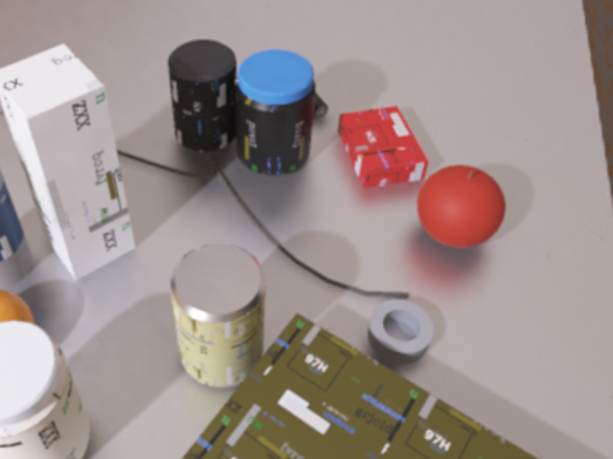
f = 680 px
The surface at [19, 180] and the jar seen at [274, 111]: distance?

29.9 centimeters.

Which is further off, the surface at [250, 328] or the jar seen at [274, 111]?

The jar seen at [274, 111].

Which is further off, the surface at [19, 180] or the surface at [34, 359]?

The surface at [19, 180].

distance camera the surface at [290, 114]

68.0 centimeters.

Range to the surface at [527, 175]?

77.5 centimeters.

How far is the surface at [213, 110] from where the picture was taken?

71.7 centimeters.

